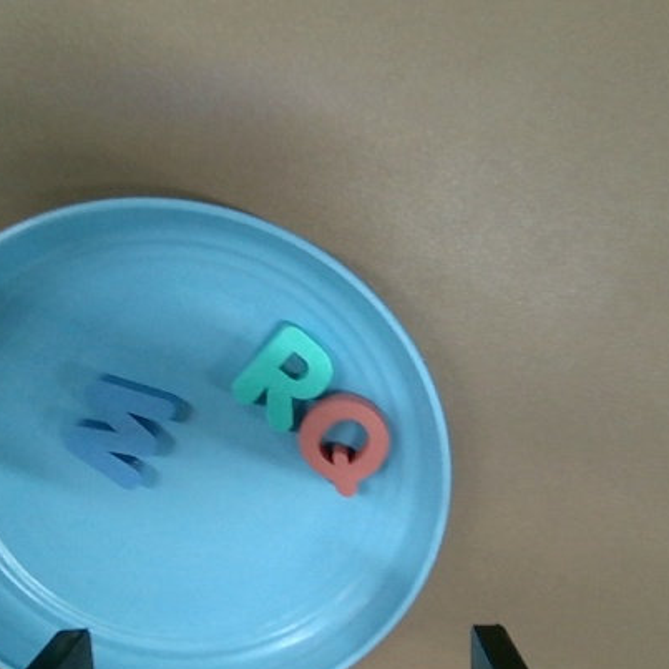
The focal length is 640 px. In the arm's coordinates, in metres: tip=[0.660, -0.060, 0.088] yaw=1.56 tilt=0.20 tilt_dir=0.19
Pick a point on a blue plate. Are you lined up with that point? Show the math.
Blue plate: pixel (228, 581)
Spot straight below the gripper: (285, 487)
Gap right in the image ≈ -0.025 m
Gap up in the image ≈ -0.040 m
Image right, in the arm's axes = (cos(yaw), sin(yaw)) = (cos(1.56), sin(1.56)) = (0.011, 1.000)
Image up, in the arm's axes = (-sin(yaw), cos(yaw)) = (-1.000, 0.011)
Move = gap right × image right + gap up × image up = -0.025 × (0.011, 1.000) + (-0.040) × (-1.000, 0.011) = (0.040, -0.025) m
New position = tip + move = (0.660, -0.060) + (0.040, -0.025) = (0.700, -0.085) m
Distance to move = √(0.040² + (-0.025)²) = 0.047 m
Lined up (within 0.02 m)? 0.047 ≥ 0.02, so no
